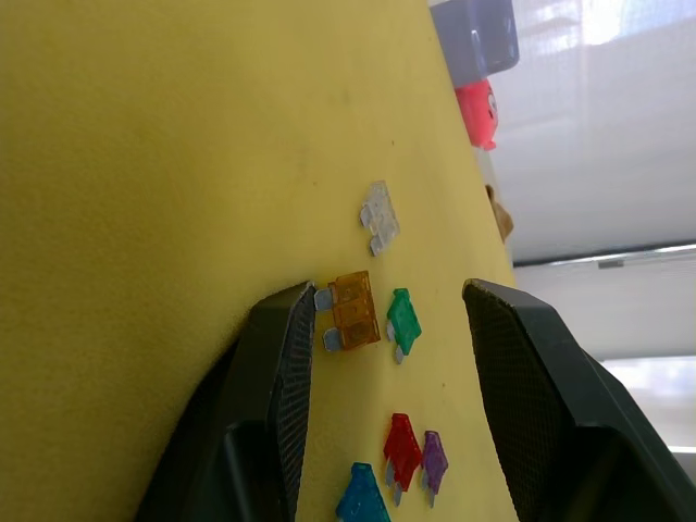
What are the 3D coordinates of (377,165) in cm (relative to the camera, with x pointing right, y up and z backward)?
(1.2, 3.4, -15.6)

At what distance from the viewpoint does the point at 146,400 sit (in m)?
0.06

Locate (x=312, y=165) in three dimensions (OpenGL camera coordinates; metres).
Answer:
(-0.009, 0.024, -0.111)

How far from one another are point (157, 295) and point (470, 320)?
69mm

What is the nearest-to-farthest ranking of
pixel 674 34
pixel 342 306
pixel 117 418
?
1. pixel 117 418
2. pixel 342 306
3. pixel 674 34

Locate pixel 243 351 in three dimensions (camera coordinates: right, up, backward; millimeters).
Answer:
(-16, -14, -67)

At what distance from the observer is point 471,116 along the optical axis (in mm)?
435

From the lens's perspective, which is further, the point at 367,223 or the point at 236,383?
the point at 367,223

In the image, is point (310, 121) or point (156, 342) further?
point (310, 121)

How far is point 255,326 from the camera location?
7.1 cm

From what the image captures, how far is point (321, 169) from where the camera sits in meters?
0.12

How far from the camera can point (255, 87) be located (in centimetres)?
9.4

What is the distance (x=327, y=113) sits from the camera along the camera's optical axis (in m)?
0.12

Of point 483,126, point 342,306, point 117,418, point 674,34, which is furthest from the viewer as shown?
point 674,34

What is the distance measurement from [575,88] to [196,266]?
3.475 feet

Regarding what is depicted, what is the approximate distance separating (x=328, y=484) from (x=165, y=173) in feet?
0.24

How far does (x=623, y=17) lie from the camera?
771mm

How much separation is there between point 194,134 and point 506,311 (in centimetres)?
6.2

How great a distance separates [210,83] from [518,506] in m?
0.09

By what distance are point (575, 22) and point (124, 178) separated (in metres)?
0.95

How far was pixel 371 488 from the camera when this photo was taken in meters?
0.10

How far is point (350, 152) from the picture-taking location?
13.5cm

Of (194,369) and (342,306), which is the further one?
(342,306)
